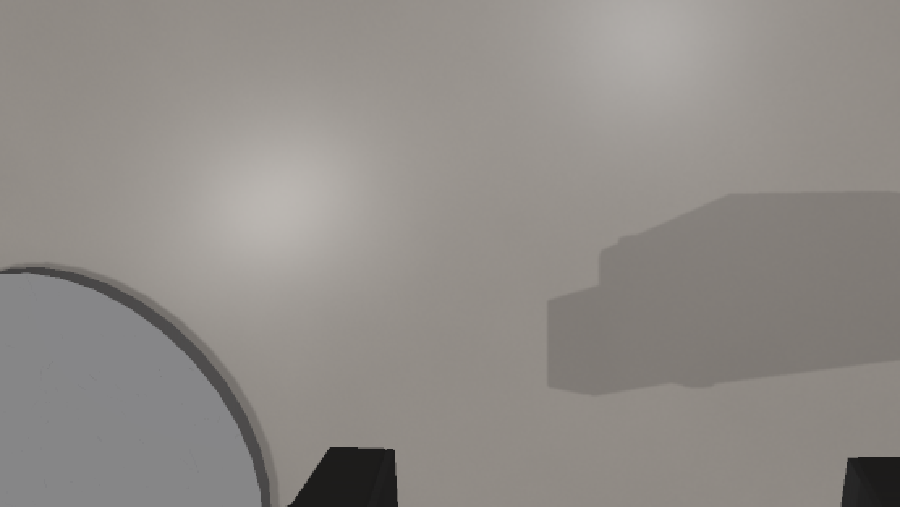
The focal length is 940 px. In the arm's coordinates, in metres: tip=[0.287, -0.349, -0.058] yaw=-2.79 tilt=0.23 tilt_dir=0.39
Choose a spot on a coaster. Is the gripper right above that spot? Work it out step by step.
Coaster: pixel (109, 433)
Where the gripper would land: (644, 413)
Gap right in the picture ≈ -0.125 m
Gap up in the picture ≈ -0.021 m
Picture right, in the arm's axes = (cos(yaw), sin(yaw)) = (cos(-2.79), sin(-2.79)) = (-0.939, -0.344)
Picture up, in the arm's axes = (-sin(yaw), cos(yaw)) = (0.344, -0.939)
Move = gap right · picture right + gap up · picture up = -0.125 · (-0.939, -0.344) + (-0.021) · (0.344, -0.939) = (0.110, 0.063) m
New position = tip + move = (0.287, -0.349) + (0.110, 0.063) = (0.397, -0.286) m
Length of the move = √(0.110² + 0.063²) = 0.127 m
Lined up (within 0.02 m)? 0.127 ≥ 0.02, so no
